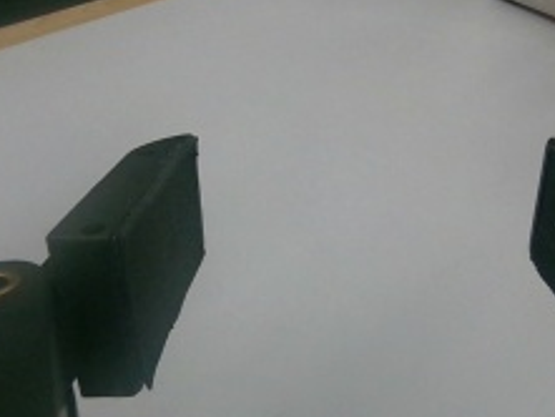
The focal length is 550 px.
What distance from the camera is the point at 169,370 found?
222 mm

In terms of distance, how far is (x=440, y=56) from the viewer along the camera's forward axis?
390 millimetres

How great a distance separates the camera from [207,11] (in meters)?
0.448

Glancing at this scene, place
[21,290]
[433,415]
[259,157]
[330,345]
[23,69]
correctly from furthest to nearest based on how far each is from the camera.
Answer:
1. [23,69]
2. [259,157]
3. [330,345]
4. [433,415]
5. [21,290]

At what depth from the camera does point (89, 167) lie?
1.026ft

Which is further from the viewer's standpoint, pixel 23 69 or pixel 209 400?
pixel 23 69

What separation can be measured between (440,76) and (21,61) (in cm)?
29.2

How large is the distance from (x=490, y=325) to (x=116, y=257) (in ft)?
0.646

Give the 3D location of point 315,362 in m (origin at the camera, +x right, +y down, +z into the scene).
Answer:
(0.016, 0.062, 0.221)

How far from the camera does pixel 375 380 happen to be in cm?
21.4

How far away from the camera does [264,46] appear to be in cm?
40.5

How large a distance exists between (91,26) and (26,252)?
22.9 cm

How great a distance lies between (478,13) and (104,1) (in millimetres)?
326

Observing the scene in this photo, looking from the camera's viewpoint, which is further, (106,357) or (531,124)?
(531,124)

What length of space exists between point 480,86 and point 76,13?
1.099 ft

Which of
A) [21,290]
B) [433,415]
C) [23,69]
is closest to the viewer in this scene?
[21,290]

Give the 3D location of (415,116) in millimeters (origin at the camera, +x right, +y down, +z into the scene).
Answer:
(88, -58, 337)

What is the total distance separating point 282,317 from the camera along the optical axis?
23.7 centimetres

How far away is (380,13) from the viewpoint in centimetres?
44.0

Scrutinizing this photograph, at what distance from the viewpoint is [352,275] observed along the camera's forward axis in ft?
0.826

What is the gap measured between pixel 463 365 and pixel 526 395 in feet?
0.085

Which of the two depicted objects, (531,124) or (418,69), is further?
(418,69)

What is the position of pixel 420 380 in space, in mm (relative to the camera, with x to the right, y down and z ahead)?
(57, 68, 212)
